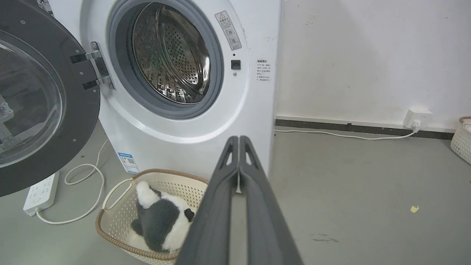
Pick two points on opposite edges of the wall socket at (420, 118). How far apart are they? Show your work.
Actual size ≈ 11.1 cm
Edges: (405, 117), (430, 120)
Apparent size = √((430 - 405)² + (120 - 117)²) = 25 px
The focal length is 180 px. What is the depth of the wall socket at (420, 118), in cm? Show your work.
Depth = focal length × actual size / apparent size = 180 × 11.1 / 25 = 79.9 cm
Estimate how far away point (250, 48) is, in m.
0.384
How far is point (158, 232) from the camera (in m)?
0.475
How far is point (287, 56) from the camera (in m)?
0.869
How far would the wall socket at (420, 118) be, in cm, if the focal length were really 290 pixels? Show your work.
Depth = focal length × actual size / apparent size = 290 × 11.1 / 25 = 128.8 cm
